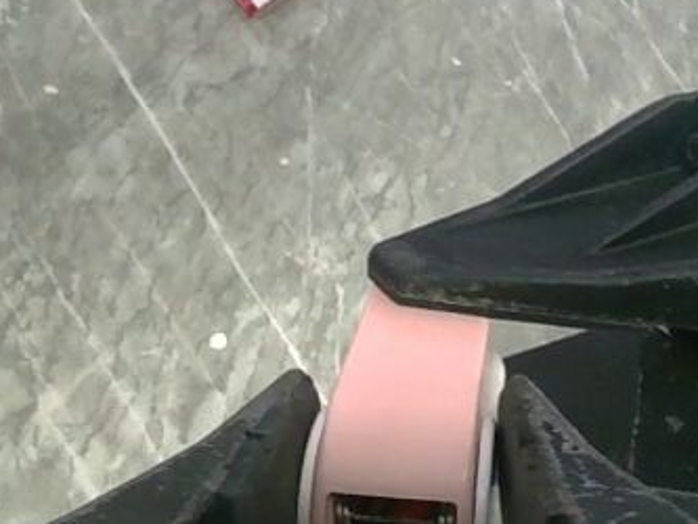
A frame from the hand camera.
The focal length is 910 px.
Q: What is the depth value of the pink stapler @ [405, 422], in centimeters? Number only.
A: 12.8
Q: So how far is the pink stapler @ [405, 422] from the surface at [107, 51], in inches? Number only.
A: 13.4
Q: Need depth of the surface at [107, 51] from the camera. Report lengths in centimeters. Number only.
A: 42.7
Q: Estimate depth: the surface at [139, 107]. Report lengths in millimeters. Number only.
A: 424
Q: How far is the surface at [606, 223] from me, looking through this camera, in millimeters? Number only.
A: 159
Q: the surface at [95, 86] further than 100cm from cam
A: no
